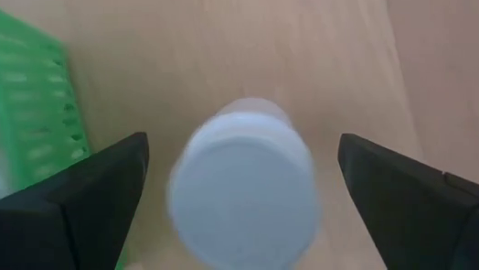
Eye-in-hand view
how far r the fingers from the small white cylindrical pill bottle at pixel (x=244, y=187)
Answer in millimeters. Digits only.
40
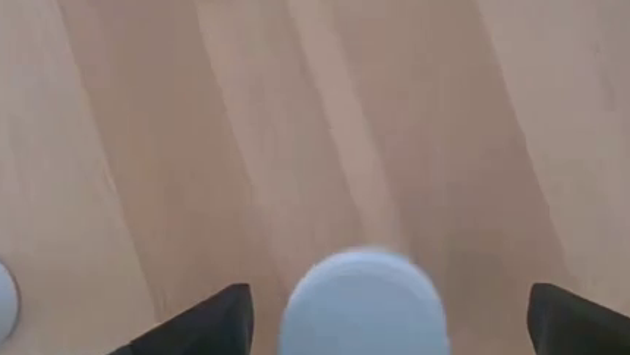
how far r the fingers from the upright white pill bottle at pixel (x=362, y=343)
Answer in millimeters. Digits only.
17
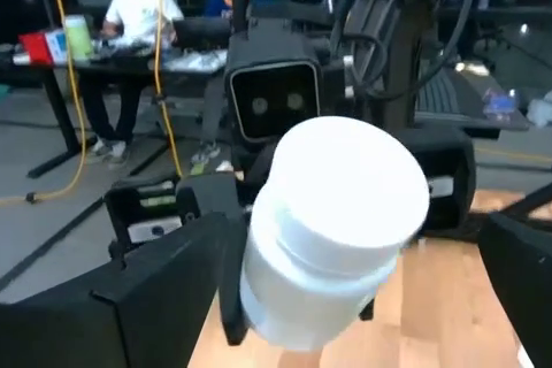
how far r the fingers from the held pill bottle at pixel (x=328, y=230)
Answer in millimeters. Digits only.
35
